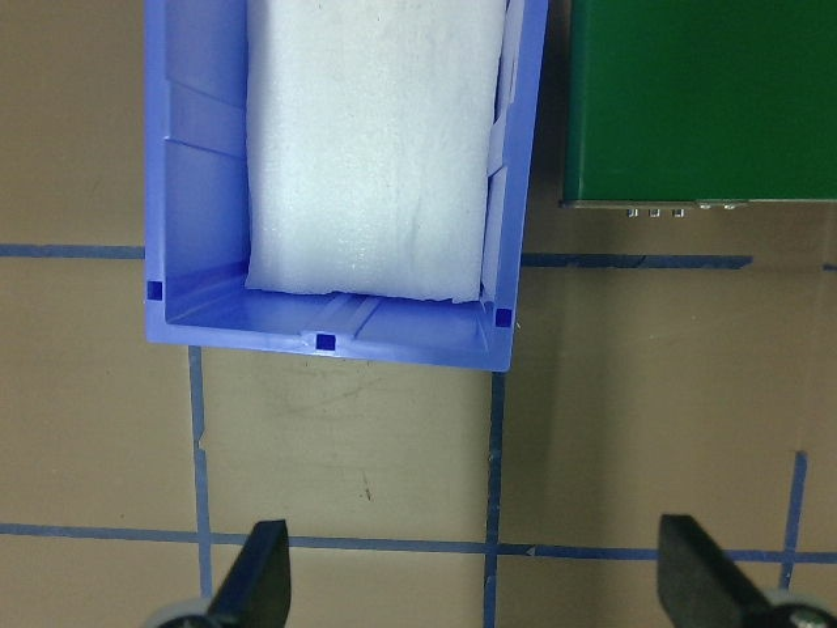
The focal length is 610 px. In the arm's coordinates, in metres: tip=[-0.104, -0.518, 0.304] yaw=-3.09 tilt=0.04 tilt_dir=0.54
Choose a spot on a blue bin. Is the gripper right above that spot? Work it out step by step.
Blue bin: at (199, 304)
Going straight down, the gripper lands at: (455, 336)
Gap right in the image ≈ -0.154 m
Gap up in the image ≈ 0.042 m
Image right, in the arm's axes = (cos(yaw), sin(yaw)) = (cos(-3.09), sin(-3.09)) = (-0.999, -0.052)
Image up, in the arm's axes = (-sin(yaw), cos(yaw)) = (0.052, -0.999)
Move = gap right × image right + gap up × image up = -0.154 × (-0.999, -0.052) + 0.042 × (0.052, -0.999) = (0.156, -0.034) m
New position = tip + move = (-0.104, -0.518) + (0.156, -0.034) = (0.052, -0.552) m
Distance to move = √(0.156² + (-0.034)²) = 0.160 m
Lined up (within 0.02 m)? 0.160 ≥ 0.02, so no
